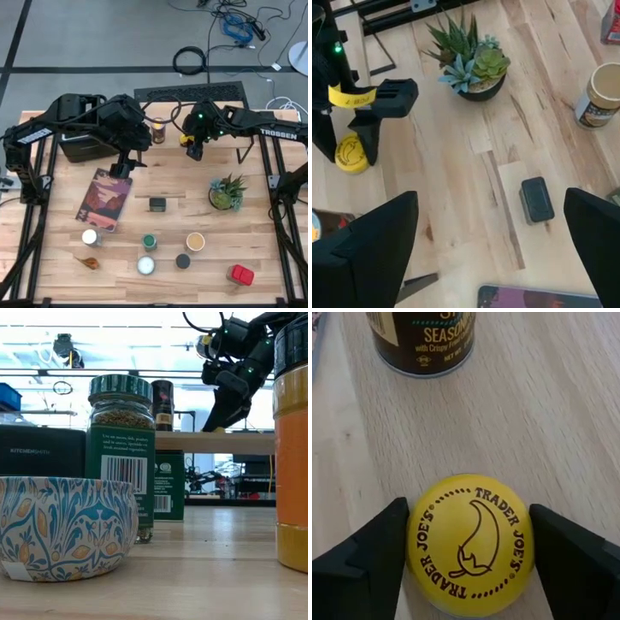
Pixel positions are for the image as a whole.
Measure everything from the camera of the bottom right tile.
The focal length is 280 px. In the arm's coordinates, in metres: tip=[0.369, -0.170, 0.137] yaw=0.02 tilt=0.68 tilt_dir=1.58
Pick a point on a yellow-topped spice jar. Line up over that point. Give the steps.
Yellow-topped spice jar: at (469, 538)
Where the gripper would land: (470, 515)
Error right in the picture: about -0.002 m
Error up in the picture: about -0.010 m
Picture right, in the arm's axes = (cos(yaw), sin(yaw)) = (cos(0.02), sin(0.02)) = (1.000, 0.020)
Picture up, in the arm's axes = (-sin(yaw), cos(yaw)) = (-0.020, 1.000)
Move = error right * picture right + error up * picture up = -0.002 * (1.000, 0.020) + (-0.010) * (-0.020, 1.000) = (-0.002, -0.010) m
New position = tip + move = (0.369, -0.170) + (-0.002, -0.010) = (0.367, -0.180) m
Length of the move = sqrt((-0.002)^2 + (-0.010)^2) = 0.010 m
Lined up to begin with (within 0.02 m)? 0.010 < 0.02, so yes
